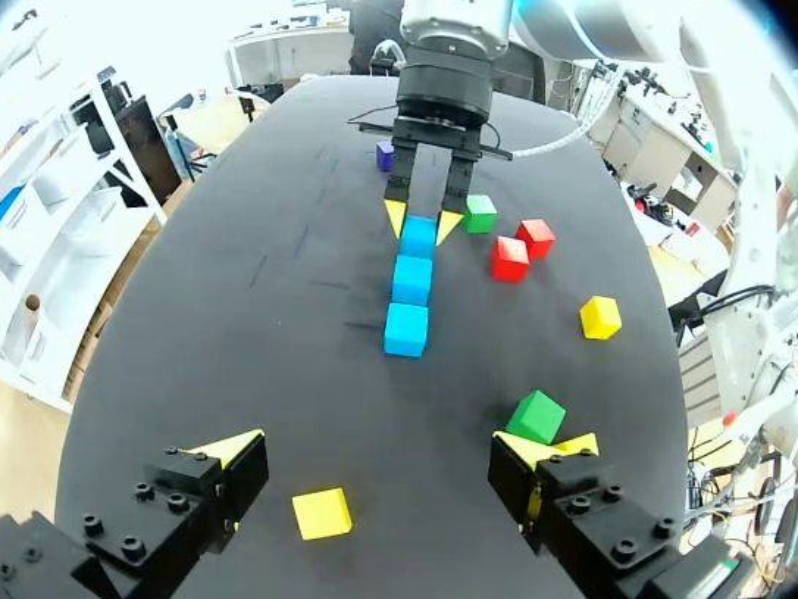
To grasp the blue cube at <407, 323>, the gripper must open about 3.1 centimeters.
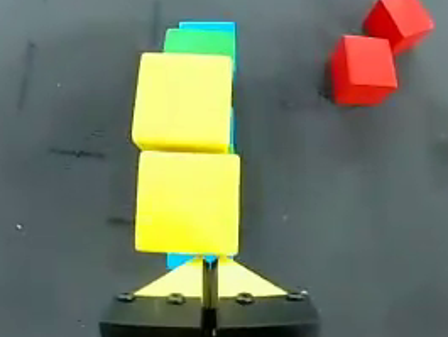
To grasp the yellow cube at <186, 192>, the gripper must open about 3.0 centimeters.
